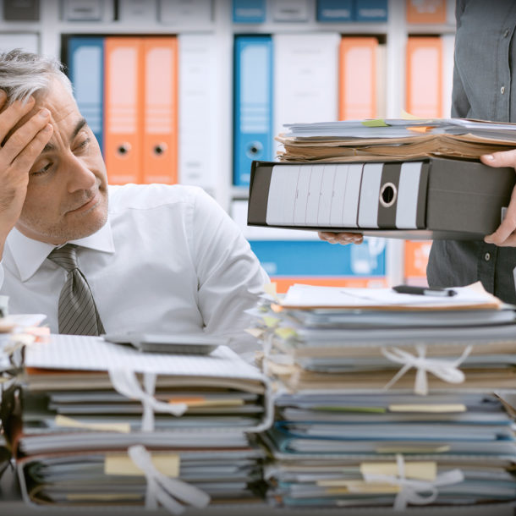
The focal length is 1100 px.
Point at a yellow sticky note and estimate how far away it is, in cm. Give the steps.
Location: (427, 408)
Opposite edges: (387, 407), (464, 408)
Span in pixels = √((464 - 387)² + (408 - 407)²) = 77 px
Actual span ≈ 7.3 cm
Depth = focal length · actual span / span in pixels = 1100 · 7.3 / 77 = 104.3 cm
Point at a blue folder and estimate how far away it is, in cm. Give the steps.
Location: (252, 105)
Opposite edges: (246, 185), (256, 37)
Span in pixels = √((256 - 246)² + (185 - 37)²) = 148 px
Actual span ≈ 34.1 cm
Depth = focal length · actual span / span in pixels = 1100 · 34.1 / 148 = 253.4 cm
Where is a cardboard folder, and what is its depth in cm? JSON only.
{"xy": [399, 199], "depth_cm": 117.0}
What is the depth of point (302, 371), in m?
1.044
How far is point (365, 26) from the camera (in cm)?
257.4
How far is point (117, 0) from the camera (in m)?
2.606
